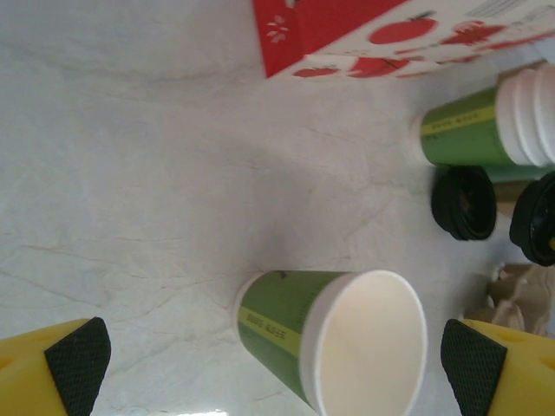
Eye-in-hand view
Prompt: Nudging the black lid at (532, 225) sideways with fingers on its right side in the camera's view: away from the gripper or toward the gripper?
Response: Toward the gripper.

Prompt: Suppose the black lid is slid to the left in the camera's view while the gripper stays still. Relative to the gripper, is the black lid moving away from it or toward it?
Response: Toward it.

